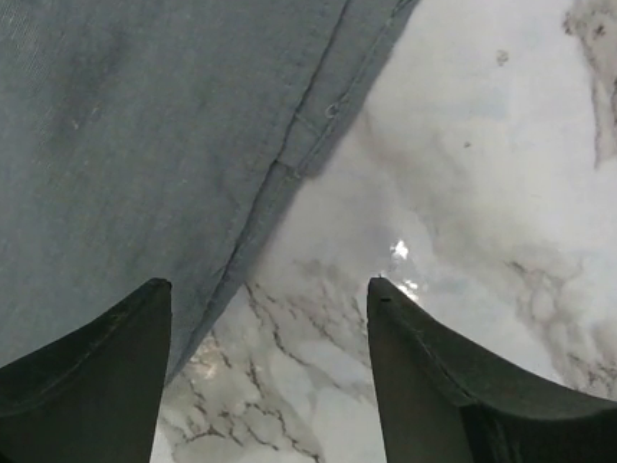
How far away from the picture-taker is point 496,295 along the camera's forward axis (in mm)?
193

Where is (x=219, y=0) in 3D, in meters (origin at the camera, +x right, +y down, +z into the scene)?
(-0.026, -0.067, 0.162)

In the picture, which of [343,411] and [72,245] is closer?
[72,245]

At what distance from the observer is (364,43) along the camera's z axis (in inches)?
6.57

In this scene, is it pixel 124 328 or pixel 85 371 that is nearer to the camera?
pixel 85 371

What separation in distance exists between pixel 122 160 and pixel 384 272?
9.2cm

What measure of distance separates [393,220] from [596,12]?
3.40 inches

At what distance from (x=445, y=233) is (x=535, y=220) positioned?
0.030m

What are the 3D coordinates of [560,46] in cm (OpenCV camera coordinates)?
(7.6, -5.6, 17.0)

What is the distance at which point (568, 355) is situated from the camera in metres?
0.200

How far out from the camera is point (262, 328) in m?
0.196

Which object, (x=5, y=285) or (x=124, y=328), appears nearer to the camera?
(x=124, y=328)

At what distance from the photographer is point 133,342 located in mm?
112

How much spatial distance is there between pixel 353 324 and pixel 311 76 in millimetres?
84

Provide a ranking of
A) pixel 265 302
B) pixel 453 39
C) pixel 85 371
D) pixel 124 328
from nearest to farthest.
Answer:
pixel 85 371 < pixel 124 328 < pixel 453 39 < pixel 265 302

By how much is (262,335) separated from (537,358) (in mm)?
96

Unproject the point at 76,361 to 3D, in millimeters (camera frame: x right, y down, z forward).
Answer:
(-37, 21, 90)

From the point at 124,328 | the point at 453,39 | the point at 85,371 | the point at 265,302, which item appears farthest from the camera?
the point at 265,302

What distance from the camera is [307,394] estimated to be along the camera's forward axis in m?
0.204

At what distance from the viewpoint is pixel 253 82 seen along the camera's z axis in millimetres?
168

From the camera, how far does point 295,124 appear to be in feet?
0.571

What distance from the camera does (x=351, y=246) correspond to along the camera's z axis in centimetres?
18.7
